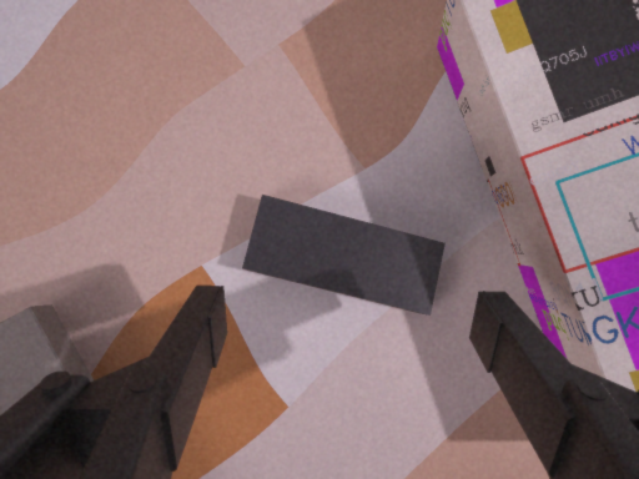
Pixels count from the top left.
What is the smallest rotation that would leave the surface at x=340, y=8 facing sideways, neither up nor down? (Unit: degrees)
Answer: 90
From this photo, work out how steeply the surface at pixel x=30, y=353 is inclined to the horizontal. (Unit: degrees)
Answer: 0
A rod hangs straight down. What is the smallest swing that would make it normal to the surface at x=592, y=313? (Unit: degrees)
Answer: 18
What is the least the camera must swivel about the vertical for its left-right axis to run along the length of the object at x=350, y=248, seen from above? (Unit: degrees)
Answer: 14
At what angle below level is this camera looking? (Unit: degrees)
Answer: 80
